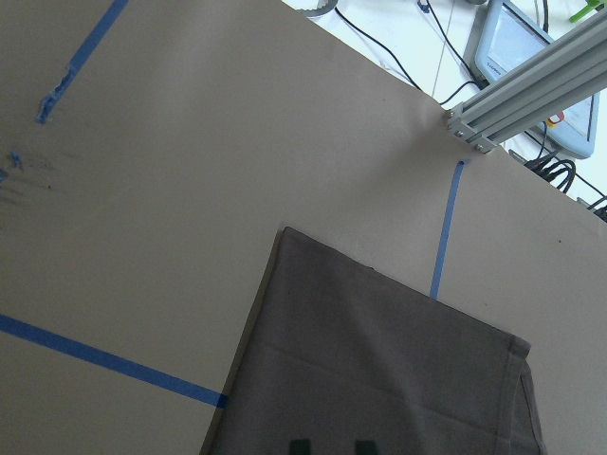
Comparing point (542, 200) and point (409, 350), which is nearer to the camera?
point (409, 350)

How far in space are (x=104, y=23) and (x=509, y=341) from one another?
0.520m

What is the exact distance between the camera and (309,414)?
372 mm

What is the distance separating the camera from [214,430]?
0.337 metres

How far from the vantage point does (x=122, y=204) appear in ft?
1.153

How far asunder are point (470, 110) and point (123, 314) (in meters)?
0.420

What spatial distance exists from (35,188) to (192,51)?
0.617 ft

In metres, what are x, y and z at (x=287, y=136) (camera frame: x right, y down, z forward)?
(-0.016, -0.092, 0.437)

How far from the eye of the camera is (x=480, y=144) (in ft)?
1.766

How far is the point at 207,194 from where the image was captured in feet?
1.263

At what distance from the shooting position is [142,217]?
35.5cm

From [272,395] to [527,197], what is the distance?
0.423m

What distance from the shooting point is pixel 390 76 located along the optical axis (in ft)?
1.716

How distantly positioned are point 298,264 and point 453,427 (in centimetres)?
22.3

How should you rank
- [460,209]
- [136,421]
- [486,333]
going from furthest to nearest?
1. [460,209]
2. [486,333]
3. [136,421]

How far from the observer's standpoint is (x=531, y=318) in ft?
1.710

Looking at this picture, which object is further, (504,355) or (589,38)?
(504,355)

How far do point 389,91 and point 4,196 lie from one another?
1.306ft

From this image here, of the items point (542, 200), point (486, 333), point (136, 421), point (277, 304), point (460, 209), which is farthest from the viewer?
point (542, 200)

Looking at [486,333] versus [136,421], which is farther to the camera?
[486,333]

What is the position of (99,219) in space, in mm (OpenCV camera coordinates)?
(-158, -8, 341)

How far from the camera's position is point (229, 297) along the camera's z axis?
0.370 m

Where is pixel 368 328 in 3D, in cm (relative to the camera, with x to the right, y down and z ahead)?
(6.1, 9.4, 41.9)
